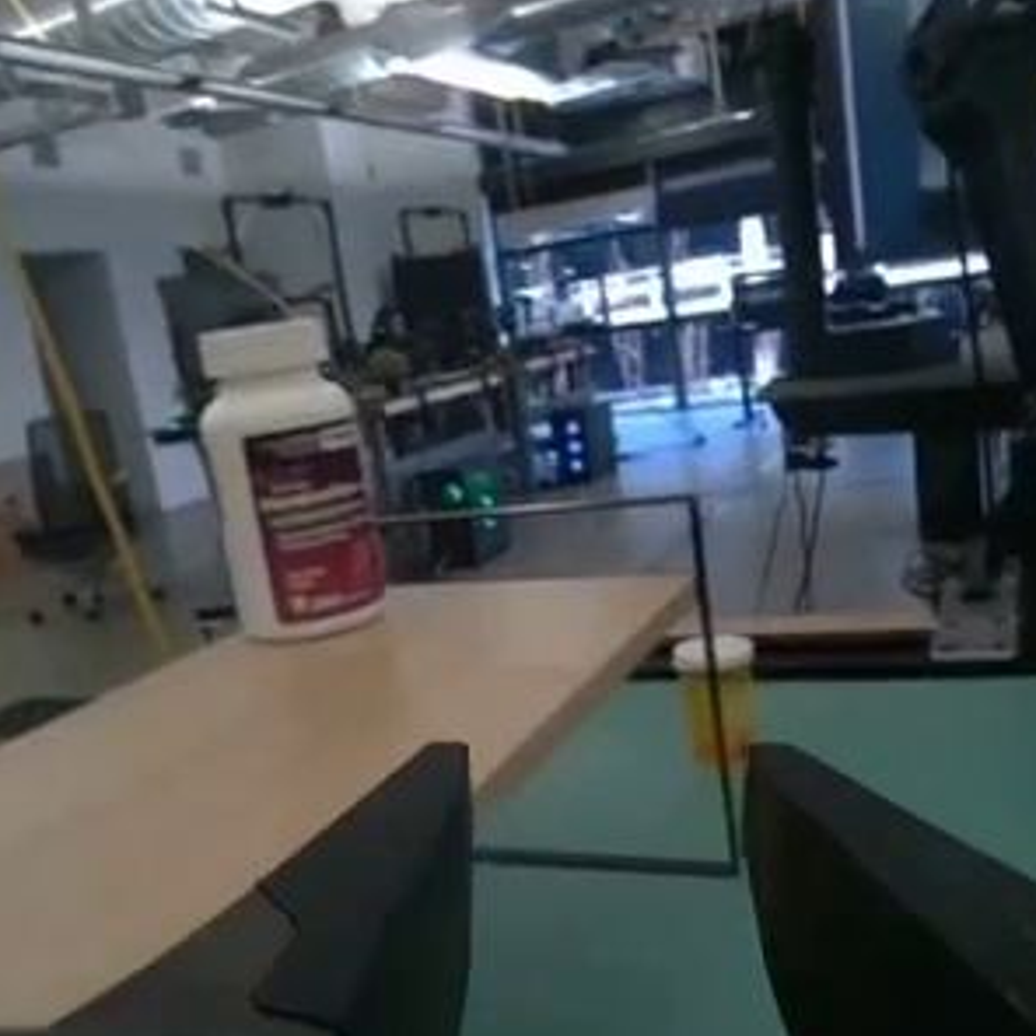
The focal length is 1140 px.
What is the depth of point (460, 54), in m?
4.93
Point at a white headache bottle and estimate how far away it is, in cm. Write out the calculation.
Position in the image: (281, 446)
Endpoints: (219, 493), (360, 465)
Apparent size = sqrt((360 - 219)^2 + (493 - 465)^2) = 144 px
Physical size: about 5.9 cm
Depth = focal length * physical size / apparent size = 1140 * 5.9 / 144 = 46.7 cm
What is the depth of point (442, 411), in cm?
445.5
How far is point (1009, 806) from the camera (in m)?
0.55
